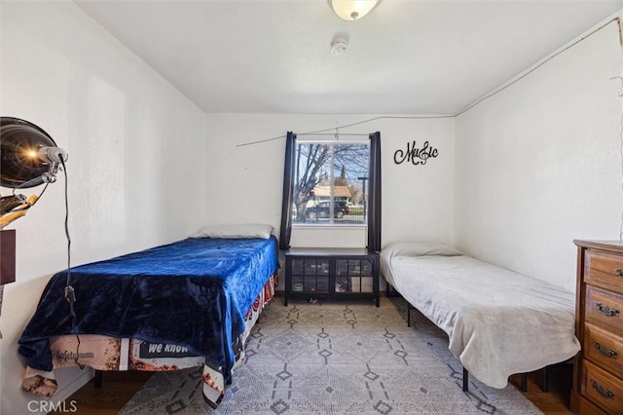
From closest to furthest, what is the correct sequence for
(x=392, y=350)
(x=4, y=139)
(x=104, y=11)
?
(x=4, y=139)
(x=104, y=11)
(x=392, y=350)

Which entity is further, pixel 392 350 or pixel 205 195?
pixel 205 195

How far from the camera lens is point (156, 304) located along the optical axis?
54.2 inches

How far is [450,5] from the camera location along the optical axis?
4.99ft

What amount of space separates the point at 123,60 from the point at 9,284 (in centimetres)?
172

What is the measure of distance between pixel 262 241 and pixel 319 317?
1.08 metres

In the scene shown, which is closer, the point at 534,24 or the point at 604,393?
the point at 604,393

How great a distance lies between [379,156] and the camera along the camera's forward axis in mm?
3355

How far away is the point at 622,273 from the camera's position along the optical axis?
1.21 metres

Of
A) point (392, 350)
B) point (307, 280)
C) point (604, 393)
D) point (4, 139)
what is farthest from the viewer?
point (307, 280)

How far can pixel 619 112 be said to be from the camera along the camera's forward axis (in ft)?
5.16

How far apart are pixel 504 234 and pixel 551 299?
0.98m

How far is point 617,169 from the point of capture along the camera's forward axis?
5.18 feet

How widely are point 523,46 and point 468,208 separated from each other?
5.90 feet

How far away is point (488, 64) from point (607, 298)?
1959 millimetres

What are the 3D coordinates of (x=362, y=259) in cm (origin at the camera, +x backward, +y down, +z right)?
(-302, 64, 63)

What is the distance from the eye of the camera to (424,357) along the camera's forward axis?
1980mm

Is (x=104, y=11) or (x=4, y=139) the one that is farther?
(x=104, y=11)

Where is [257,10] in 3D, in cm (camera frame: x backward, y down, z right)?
(-156, -126, -34)

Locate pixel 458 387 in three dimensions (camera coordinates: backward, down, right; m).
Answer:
(-1.65, 1.21, 0.99)

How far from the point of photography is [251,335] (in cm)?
230

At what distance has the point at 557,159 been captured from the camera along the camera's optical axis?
1.97m

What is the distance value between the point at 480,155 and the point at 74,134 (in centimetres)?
378
